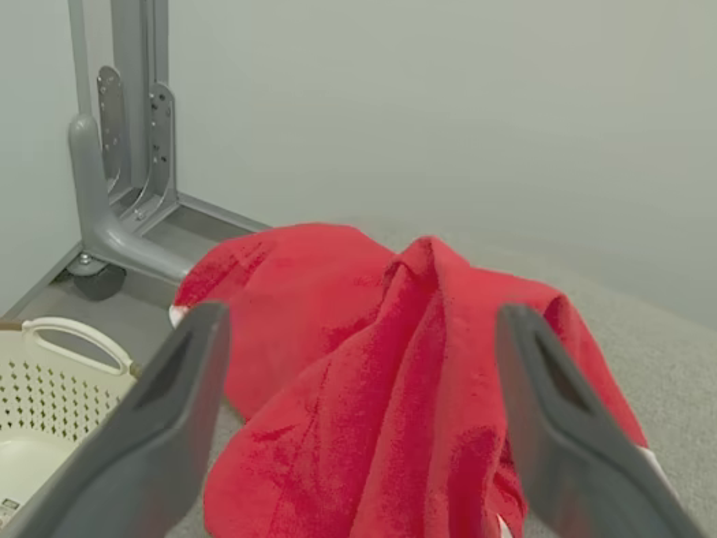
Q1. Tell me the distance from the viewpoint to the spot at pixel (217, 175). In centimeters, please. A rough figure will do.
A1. About 80 cm.

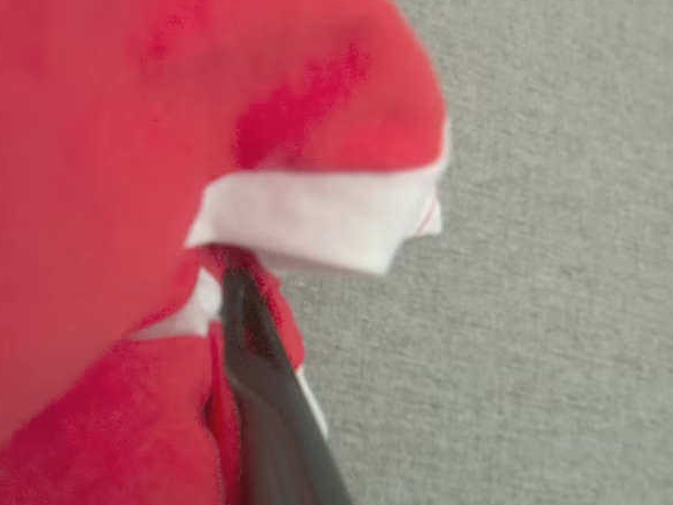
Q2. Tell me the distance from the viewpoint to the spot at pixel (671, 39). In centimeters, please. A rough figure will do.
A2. About 18 cm.

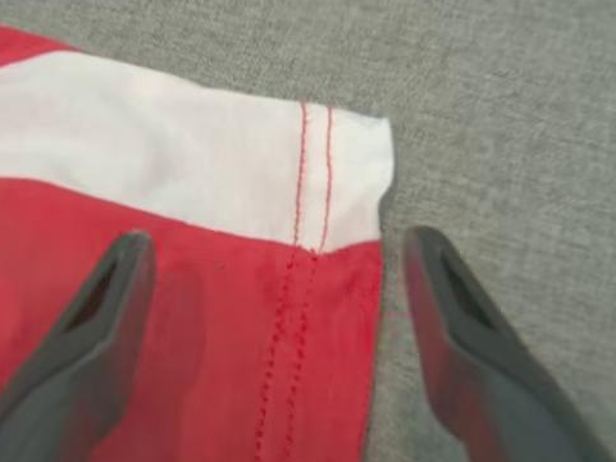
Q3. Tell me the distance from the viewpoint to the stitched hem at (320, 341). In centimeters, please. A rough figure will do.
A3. About 12 cm.

